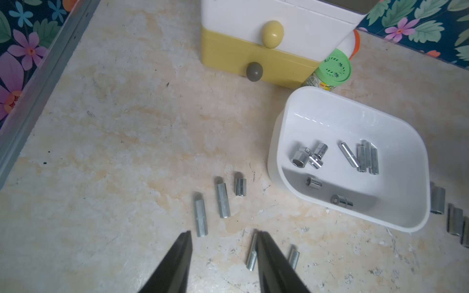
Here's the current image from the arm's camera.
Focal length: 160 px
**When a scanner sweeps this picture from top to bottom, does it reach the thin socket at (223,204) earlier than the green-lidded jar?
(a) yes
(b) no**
b

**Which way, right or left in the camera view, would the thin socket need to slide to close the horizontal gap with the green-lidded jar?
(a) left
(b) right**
b

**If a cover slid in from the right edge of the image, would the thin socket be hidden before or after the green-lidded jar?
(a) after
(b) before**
a

